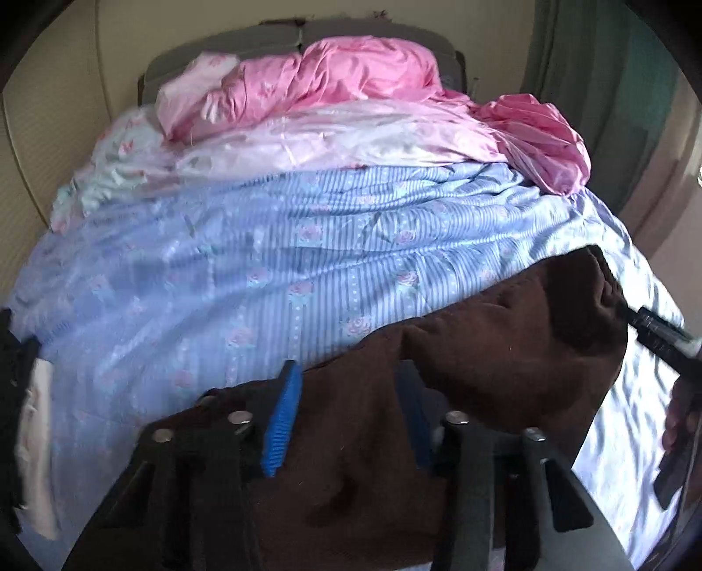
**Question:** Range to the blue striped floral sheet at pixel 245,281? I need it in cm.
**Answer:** Roughly 26.5 cm from the viewpoint.

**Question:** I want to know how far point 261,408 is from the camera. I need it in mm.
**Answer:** It's 83 mm away.

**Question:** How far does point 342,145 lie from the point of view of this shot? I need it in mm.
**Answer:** Roughly 363 mm from the viewpoint.

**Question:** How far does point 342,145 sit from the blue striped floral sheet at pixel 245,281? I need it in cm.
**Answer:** roughly 25.4 cm

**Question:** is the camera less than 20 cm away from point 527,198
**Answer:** no

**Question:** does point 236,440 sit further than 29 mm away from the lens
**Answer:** yes

